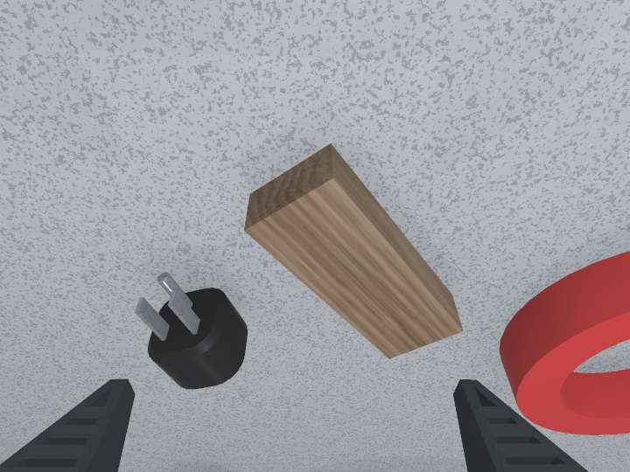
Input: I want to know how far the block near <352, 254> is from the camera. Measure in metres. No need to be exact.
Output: around 0.14 metres
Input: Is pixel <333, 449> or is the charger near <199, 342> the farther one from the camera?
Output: pixel <333, 449>
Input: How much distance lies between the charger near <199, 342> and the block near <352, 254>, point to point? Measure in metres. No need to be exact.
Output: around 0.06 metres
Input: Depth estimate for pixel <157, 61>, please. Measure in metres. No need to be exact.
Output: around 0.12 metres
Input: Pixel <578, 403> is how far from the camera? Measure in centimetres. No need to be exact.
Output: around 21 centimetres
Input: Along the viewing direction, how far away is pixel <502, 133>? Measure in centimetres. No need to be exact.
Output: around 13 centimetres
